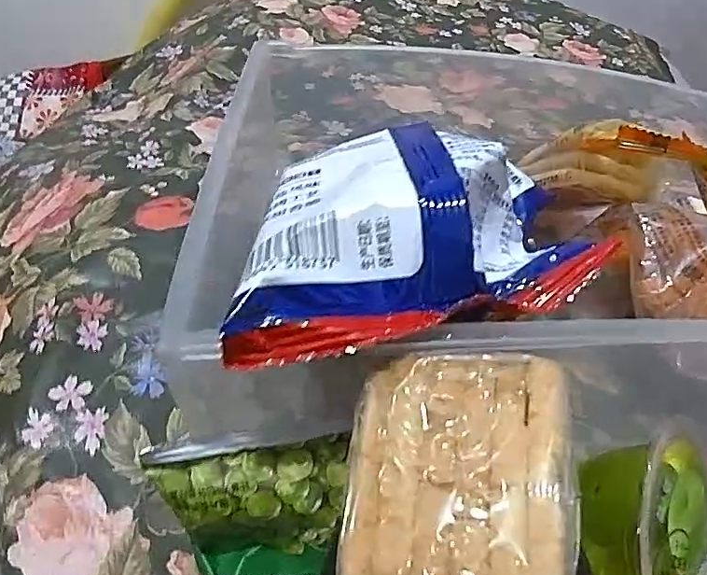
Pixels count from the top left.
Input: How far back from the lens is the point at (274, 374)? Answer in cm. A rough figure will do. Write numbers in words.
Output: Eleven centimetres
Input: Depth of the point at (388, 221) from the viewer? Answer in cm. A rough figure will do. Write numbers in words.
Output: Twelve centimetres
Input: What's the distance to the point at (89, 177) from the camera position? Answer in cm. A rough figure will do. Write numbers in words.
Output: Twenty-eight centimetres
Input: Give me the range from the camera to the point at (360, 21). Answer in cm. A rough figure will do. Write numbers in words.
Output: Fifty-six centimetres
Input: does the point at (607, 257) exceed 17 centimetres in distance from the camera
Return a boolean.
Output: False
